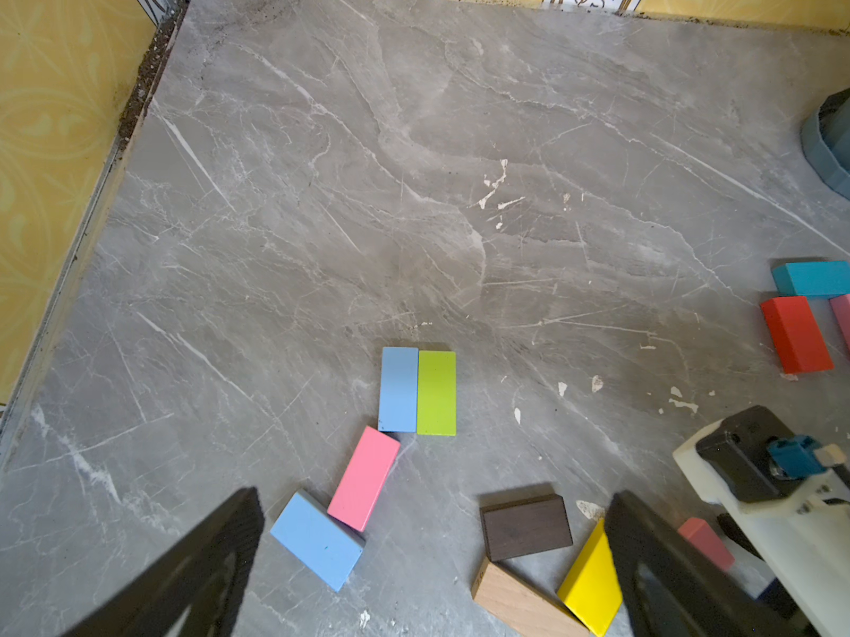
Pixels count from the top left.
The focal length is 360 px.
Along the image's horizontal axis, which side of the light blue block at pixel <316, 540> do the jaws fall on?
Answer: Right.
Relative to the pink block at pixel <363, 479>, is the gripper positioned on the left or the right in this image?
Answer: Right.
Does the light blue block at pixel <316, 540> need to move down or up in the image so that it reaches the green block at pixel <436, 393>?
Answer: Up.
